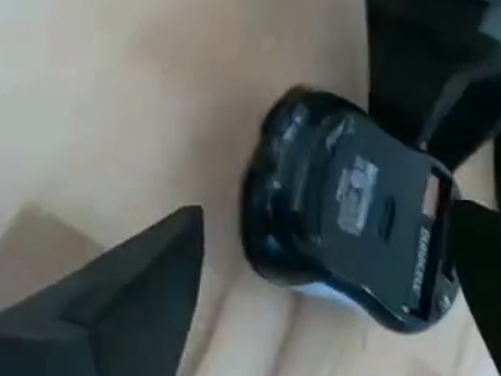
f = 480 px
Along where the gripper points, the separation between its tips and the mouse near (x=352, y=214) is 3 centimetres.
